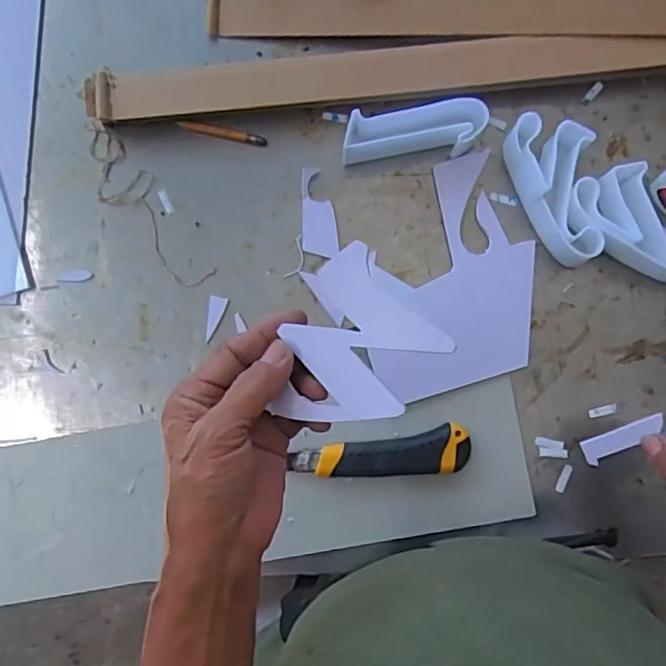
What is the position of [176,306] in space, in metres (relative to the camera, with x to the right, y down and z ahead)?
(-0.147, -0.025, 0.542)

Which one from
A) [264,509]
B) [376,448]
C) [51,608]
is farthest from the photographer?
[51,608]

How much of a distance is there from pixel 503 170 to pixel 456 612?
39.4cm

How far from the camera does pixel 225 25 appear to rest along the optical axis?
0.566m

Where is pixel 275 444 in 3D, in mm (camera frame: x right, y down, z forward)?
(-35, 69, 356)

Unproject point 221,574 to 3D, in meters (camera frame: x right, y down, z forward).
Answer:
(-0.058, 0.125, 0.301)

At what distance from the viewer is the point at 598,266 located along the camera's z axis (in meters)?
0.536

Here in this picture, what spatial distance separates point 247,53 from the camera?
56.5cm

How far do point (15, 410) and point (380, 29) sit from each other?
0.503 meters

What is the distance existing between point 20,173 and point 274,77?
0.262m

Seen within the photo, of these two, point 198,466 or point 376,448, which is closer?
point 198,466

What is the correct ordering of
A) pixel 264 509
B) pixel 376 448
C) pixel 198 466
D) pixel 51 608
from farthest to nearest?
1. pixel 51 608
2. pixel 376 448
3. pixel 264 509
4. pixel 198 466

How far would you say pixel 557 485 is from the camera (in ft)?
1.703

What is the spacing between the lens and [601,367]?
0.530 m

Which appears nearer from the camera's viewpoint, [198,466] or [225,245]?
[198,466]

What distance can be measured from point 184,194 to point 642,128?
43.8 centimetres

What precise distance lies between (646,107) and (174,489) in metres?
0.542

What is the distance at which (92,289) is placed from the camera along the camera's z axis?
0.548 m

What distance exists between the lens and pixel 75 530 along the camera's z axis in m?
0.531

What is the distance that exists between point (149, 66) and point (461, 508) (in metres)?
0.512

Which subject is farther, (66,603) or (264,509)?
(66,603)

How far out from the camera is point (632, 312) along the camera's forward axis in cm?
53.3

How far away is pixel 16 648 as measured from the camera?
116.0 centimetres
